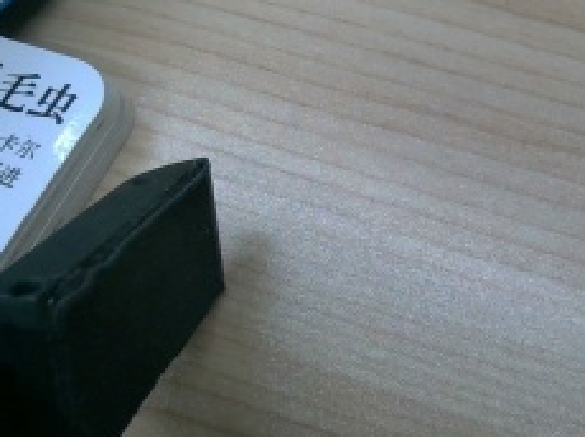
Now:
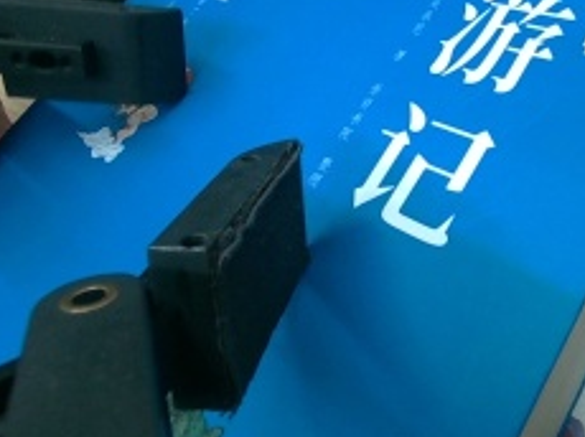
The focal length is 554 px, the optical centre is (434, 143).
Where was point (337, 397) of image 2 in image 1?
out of view
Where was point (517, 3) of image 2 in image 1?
out of view
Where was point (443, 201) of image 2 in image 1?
out of view
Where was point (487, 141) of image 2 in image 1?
out of view
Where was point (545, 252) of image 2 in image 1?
out of view
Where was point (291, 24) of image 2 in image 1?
out of view
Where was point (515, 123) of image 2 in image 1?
out of view
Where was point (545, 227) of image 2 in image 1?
out of view
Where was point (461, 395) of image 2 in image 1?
out of view
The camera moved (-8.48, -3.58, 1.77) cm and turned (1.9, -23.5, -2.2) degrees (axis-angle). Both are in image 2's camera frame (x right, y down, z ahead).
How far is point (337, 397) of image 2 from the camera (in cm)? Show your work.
Match in image 1: out of view, so can't triangulate
Estimated depth ≈ 7.6 cm
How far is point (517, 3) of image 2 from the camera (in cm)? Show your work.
Match in image 1: out of view, so can't triangulate
Estimated depth ≈ 10.1 cm
